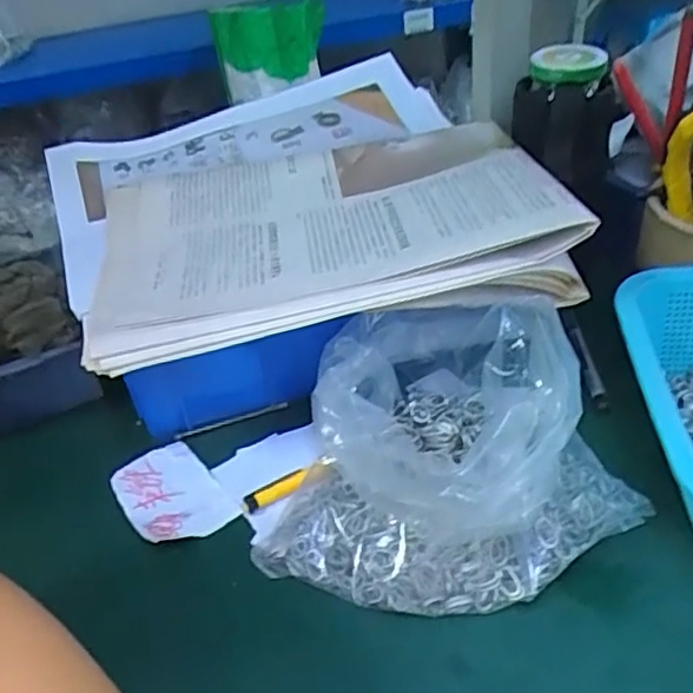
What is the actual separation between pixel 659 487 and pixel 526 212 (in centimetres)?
16.7

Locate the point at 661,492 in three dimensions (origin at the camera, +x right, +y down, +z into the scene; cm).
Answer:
(17.1, 7.9, 39.0)

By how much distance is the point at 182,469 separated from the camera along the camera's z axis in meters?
0.440

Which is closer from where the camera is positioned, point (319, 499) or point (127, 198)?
point (319, 499)

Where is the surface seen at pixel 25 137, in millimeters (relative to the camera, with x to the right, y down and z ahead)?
(-1084, -706, 2423)

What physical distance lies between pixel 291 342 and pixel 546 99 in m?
0.225

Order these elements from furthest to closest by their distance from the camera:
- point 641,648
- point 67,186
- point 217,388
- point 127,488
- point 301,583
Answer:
point 67,186 → point 217,388 → point 127,488 → point 301,583 → point 641,648

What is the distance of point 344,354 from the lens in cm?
40.2

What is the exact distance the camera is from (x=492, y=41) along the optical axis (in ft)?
1.523

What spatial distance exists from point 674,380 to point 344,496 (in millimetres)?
218

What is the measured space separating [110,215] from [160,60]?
218.3 cm

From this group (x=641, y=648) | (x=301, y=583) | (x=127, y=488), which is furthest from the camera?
(x=127, y=488)

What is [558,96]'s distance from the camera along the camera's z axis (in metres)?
0.452

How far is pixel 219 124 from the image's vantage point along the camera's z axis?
1.947 feet

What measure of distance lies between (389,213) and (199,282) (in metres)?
0.120

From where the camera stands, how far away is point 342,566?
0.367 meters

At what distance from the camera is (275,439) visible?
1.490 feet

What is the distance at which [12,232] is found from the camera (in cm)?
227.0

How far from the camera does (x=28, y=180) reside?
2507mm

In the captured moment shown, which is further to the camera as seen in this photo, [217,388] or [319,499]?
[217,388]

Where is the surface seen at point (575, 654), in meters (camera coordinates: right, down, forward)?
(0.105, 0.141, 0.329)

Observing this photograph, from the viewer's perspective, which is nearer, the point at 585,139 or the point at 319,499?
the point at 319,499

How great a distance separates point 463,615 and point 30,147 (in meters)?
2.453
